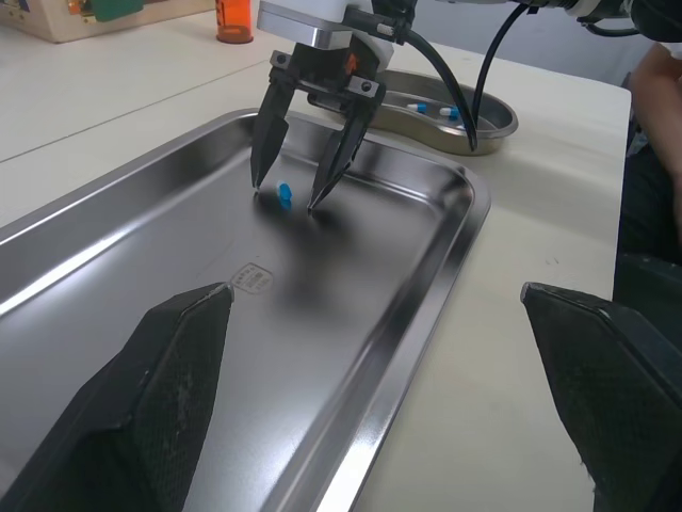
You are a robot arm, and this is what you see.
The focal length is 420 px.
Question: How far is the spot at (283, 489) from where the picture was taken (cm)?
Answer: ~14.9 cm.

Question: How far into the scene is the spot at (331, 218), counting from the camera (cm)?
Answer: ~27.5 cm.

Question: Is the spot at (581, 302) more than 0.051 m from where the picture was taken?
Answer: Yes.

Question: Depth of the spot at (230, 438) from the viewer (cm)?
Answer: ~16.2 cm.

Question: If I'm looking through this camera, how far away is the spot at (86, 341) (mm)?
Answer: ~189 mm.

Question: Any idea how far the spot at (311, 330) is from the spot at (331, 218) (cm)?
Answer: ~9.4 cm.

